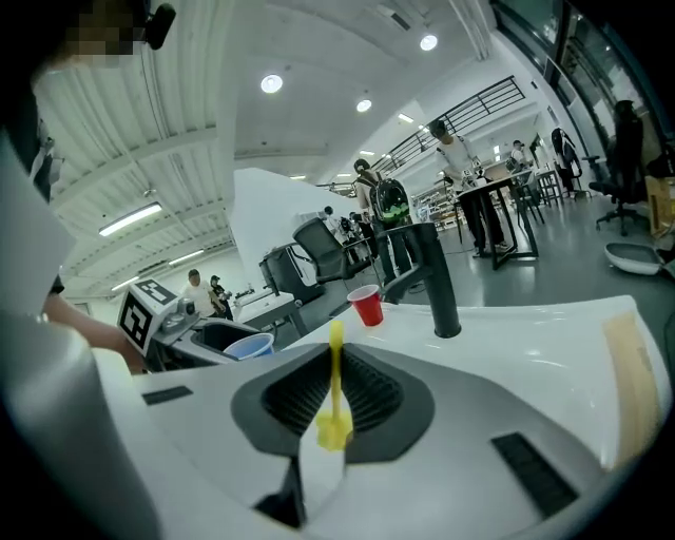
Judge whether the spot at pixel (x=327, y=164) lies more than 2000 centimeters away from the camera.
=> No
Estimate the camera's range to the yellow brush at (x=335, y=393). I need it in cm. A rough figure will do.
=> 10
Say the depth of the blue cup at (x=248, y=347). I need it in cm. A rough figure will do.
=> 20
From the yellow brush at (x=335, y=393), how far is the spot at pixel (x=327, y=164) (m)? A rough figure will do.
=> 9.41
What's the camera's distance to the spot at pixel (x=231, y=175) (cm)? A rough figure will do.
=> 200
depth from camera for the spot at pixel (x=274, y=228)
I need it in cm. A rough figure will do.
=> 336
